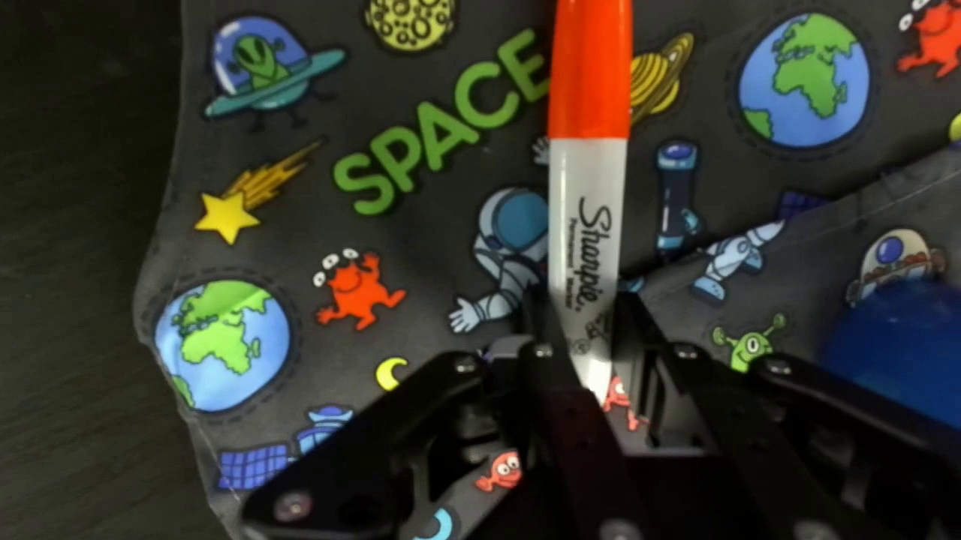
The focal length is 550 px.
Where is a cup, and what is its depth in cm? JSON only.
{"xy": [901, 352], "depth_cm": 16.1}
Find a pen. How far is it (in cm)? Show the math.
Location: (588, 179)
Endpoints: (549, 201), (623, 205)
Span in pixels = sqrt((623 - 549)^2 + (205 - 201)^2) = 74 px
Physical span: about 2.1 cm
Distance from the camera = focal length * physical span / span in pixels = 550 * 2.1 / 74 = 15.6 cm
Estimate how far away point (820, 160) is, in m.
0.17
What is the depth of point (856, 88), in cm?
16.7
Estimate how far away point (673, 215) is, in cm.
17.2
